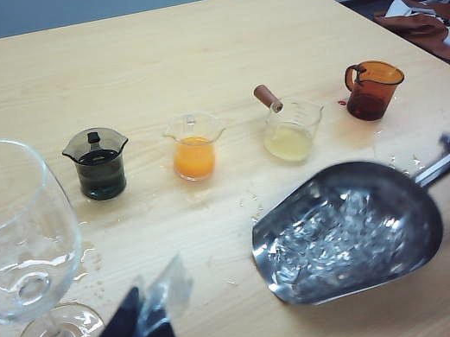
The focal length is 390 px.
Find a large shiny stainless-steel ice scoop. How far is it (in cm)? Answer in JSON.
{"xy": [360, 225], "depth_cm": 37.0}
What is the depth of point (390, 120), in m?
0.539
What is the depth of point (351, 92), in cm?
54.1
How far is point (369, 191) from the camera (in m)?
0.386
